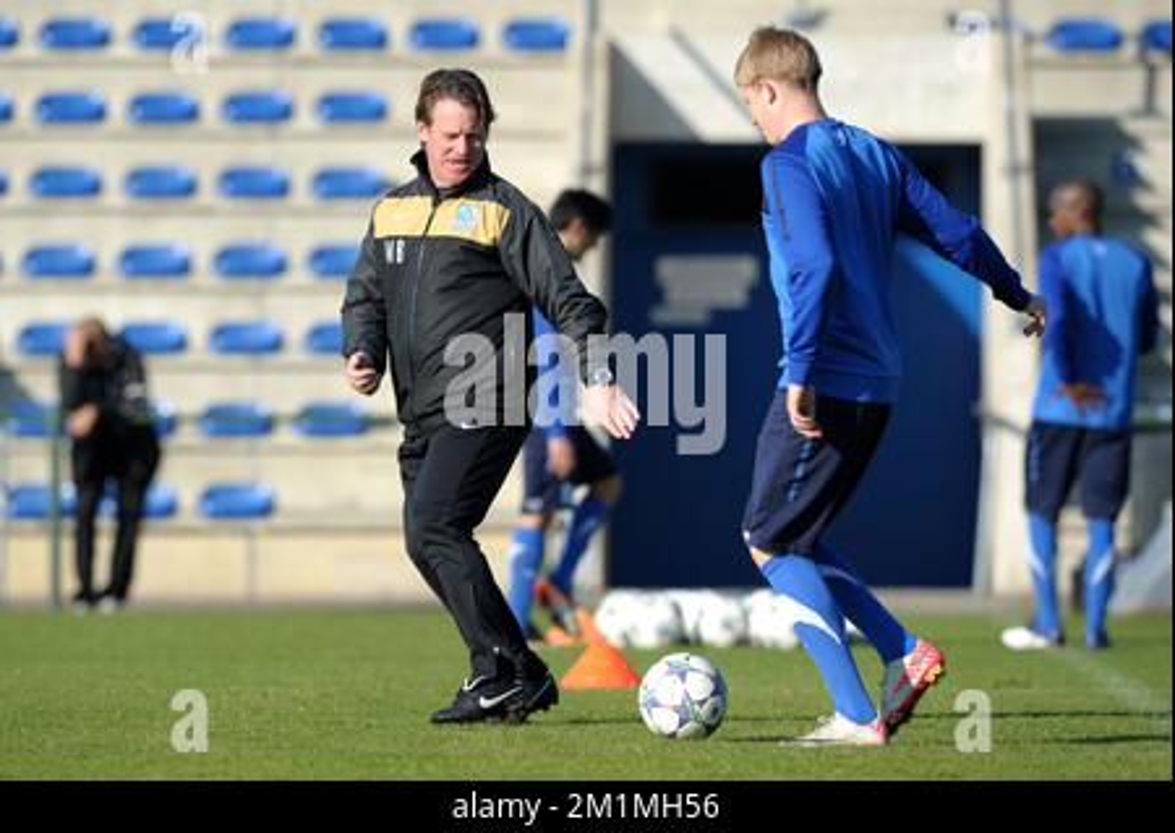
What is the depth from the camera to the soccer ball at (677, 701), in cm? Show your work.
Edge pixels: (637, 696), (728, 696)
Physical size across the view ≈ 28.1 cm
Apparent size = 728 - 637 = 91 px
Focal length ≈ 2640 px
Depth = focal length × physical size / apparent size = 2640 × 28.1 / 91 = 815.2 cm
